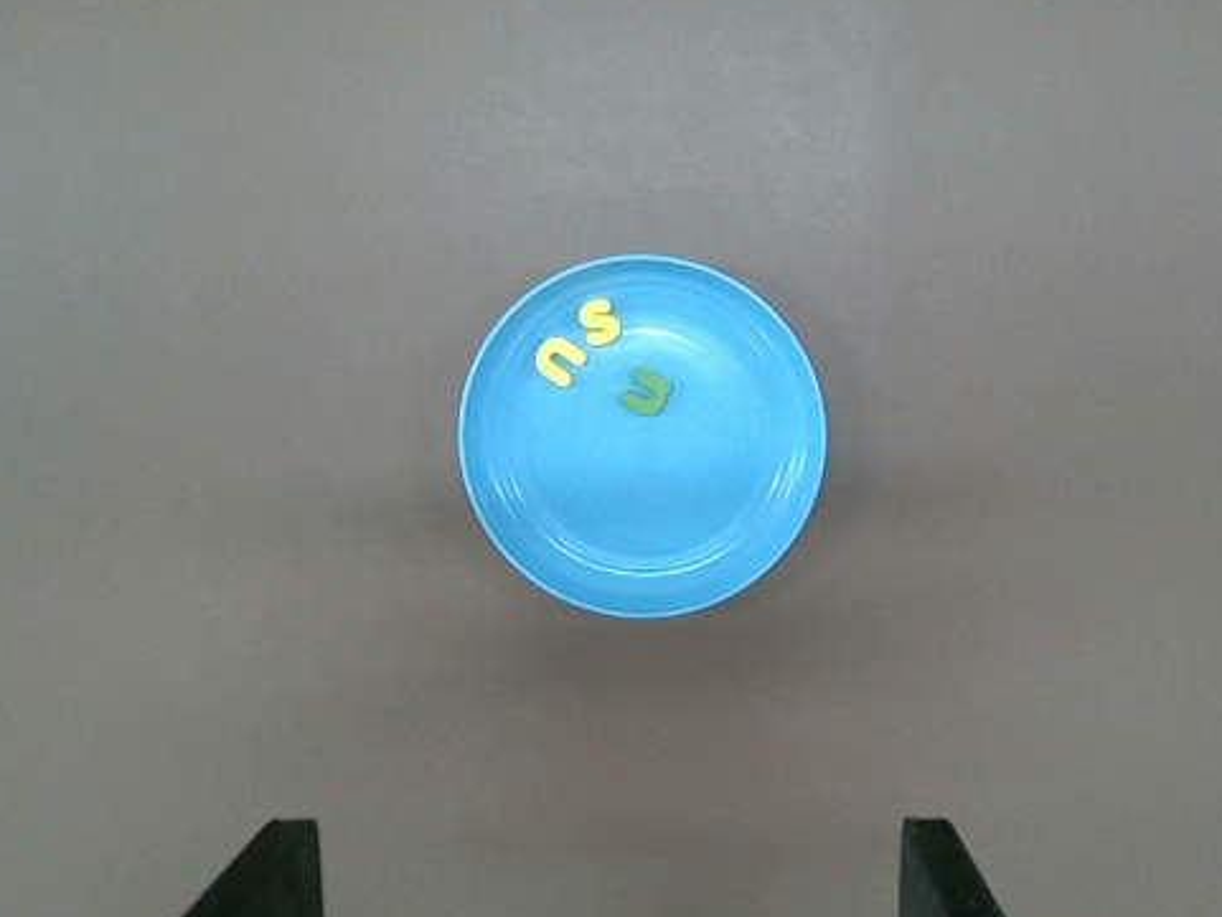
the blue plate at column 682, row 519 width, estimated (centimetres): 19.7
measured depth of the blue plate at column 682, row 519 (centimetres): 55.3
